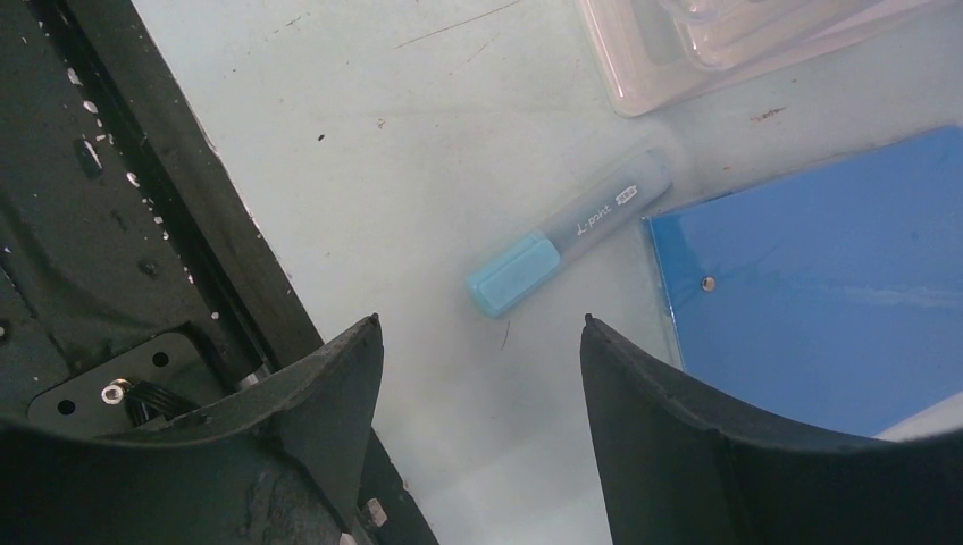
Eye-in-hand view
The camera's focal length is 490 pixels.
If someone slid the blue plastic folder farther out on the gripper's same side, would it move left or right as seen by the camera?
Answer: right
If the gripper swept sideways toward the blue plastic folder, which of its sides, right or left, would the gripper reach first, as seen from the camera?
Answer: left
